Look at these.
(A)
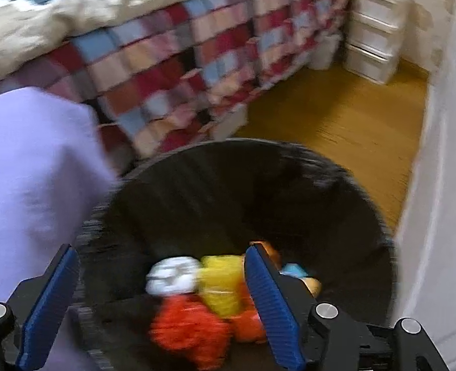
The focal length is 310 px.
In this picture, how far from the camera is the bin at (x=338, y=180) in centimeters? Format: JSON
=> {"answer_cm": 29.4}
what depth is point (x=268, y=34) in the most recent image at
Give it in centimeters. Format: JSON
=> {"answer_cm": 87.6}
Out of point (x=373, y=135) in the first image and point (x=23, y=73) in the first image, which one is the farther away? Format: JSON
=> {"answer": "point (x=373, y=135) in the first image"}
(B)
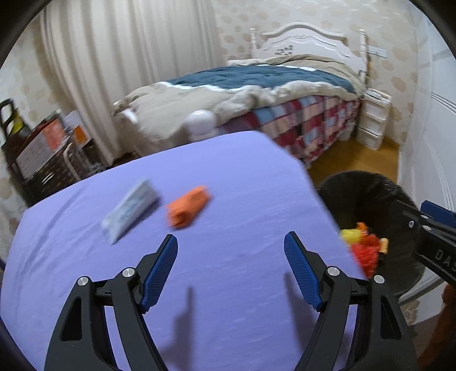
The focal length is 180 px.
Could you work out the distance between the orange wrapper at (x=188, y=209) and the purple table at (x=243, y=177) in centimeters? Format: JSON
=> {"answer_cm": 8.4}
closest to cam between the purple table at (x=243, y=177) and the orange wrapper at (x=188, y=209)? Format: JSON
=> {"answer": "orange wrapper"}
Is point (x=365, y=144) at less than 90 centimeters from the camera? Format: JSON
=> {"answer": false}
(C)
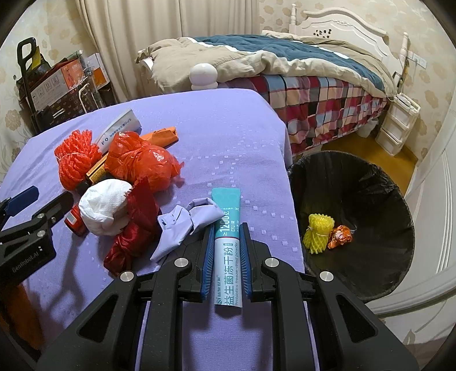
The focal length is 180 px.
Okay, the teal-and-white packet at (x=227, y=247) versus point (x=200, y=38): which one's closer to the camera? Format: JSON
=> {"answer": "teal-and-white packet at (x=227, y=247)"}
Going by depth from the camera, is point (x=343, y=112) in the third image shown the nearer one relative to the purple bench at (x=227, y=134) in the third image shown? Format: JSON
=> {"answer": false}
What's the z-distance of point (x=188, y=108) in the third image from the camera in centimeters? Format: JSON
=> {"answer_cm": 25.7}
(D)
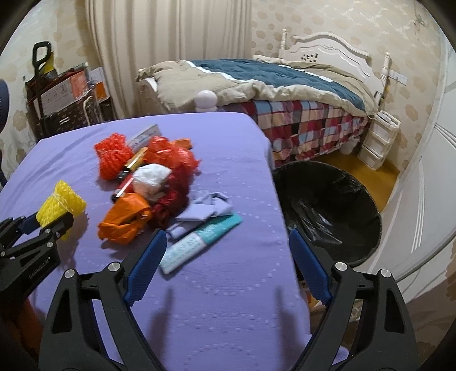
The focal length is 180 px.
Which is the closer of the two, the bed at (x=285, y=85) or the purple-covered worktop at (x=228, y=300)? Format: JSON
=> {"answer": "purple-covered worktop"}
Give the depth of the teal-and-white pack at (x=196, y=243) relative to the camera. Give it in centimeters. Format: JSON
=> {"answer_cm": 15.1}
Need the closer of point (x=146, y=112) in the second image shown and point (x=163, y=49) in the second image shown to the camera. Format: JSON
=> {"answer": "point (x=146, y=112) in the second image shown"}
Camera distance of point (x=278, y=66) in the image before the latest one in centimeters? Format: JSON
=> {"answer_cm": 40.3}
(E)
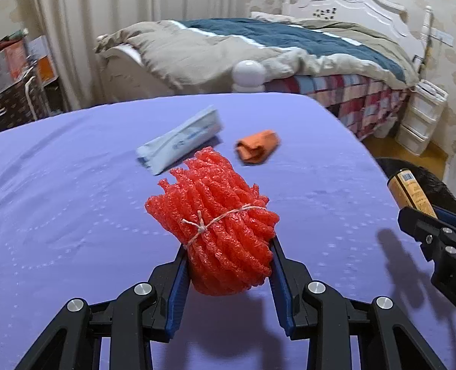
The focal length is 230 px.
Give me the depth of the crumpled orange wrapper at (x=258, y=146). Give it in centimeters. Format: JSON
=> {"answer_cm": 22.6}
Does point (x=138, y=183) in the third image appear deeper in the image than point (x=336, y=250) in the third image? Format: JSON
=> {"answer": false}
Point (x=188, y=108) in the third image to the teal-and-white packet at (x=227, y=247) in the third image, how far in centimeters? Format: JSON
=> {"answer_cm": 22.8}
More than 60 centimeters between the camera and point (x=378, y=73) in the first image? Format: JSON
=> {"answer": true}
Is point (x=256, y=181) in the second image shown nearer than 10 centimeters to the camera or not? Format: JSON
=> {"answer": false}
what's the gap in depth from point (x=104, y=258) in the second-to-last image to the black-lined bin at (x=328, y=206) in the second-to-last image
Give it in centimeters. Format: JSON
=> {"answer_cm": 27.7}
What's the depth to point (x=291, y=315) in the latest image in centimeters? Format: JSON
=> {"answer_cm": 6.7}
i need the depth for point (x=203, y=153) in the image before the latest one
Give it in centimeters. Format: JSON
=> {"answer_cm": 27.5}
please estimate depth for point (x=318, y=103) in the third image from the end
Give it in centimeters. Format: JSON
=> {"answer_cm": 58.7}
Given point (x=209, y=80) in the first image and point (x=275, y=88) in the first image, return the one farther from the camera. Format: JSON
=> {"answer": "point (x=275, y=88) in the first image"}
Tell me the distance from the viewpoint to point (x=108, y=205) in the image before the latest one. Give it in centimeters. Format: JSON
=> {"answer_cm": 19.0}
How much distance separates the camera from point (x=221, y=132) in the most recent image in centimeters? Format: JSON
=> {"answer_cm": 27.3}
